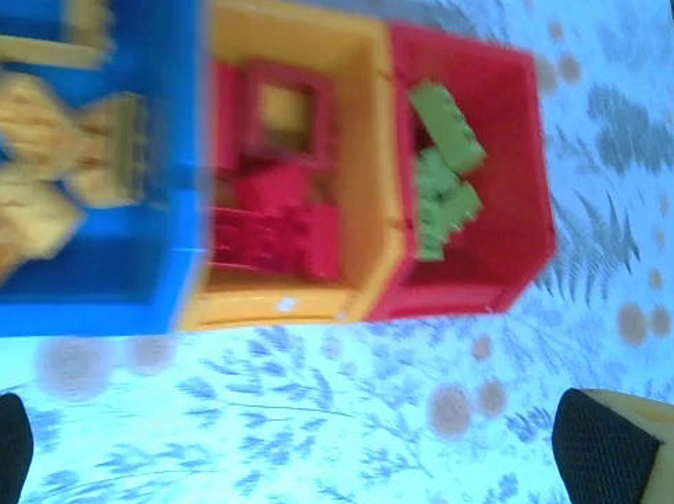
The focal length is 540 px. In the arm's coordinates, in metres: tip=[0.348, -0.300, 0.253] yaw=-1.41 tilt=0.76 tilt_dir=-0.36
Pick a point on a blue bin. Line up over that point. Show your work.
Blue bin: pixel (13, 310)
Where the gripper would land: (112, 354)
Gap right in the image ≈ -0.051 m
Gap up in the image ≈ 0.023 m
Image right, in the arm's axes = (cos(yaw), sin(yaw)) = (cos(-1.41), sin(-1.41)) = (0.160, -0.987)
Image up, in the arm's axes = (-sin(yaw), cos(yaw)) = (0.987, 0.160)
Move = gap right · image right + gap up · image up = -0.051 · (0.160, -0.987) + 0.023 · (0.987, 0.160) = (0.015, 0.054) m
New position = tip + move = (0.348, -0.300) + (0.015, 0.054) = (0.363, -0.246) m
Distance to move = √(0.015² + 0.054²) = 0.056 m
Lined up before moving (within 0.02 m)? 0.056 ≥ 0.02, so no
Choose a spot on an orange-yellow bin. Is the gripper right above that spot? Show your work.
Orange-yellow bin: pixel (275, 300)
Where the gripper would land: (112, 354)
Gap right in the image ≈ 0.083 m
Gap up in the image ≈ 0.028 m
Image right, in the arm's axes = (cos(yaw), sin(yaw)) = (cos(-1.41), sin(-1.41)) = (0.160, -0.987)
Image up, in the arm's axes = (-sin(yaw), cos(yaw)) = (0.987, 0.160)
Move = gap right · image right + gap up · image up = 0.083 · (0.160, -0.987) + 0.028 · (0.987, 0.160) = (0.041, -0.077) m
New position = tip + move = (0.348, -0.300) + (0.041, -0.077) = (0.389, -0.377) m
Distance to move = √(0.041² + (-0.077)²) = 0.087 m
Lined up (within 0.02 m)? 0.087 ≥ 0.02, so no
